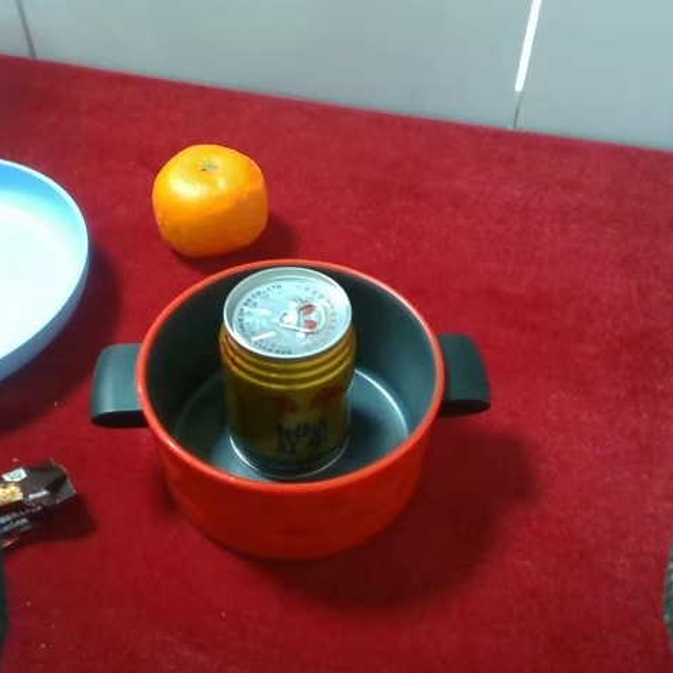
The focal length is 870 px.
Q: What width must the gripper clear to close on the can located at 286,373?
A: 6 cm
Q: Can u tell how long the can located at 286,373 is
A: 10 cm
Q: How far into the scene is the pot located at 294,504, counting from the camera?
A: 37 cm
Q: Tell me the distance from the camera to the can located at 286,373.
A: 39 cm
